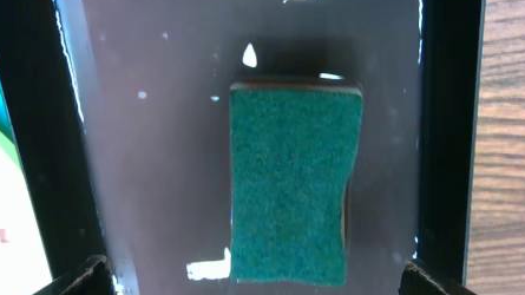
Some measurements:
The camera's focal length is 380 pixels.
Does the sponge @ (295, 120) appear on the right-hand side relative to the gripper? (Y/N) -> Y
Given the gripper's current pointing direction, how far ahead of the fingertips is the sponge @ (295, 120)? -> 7.8 cm
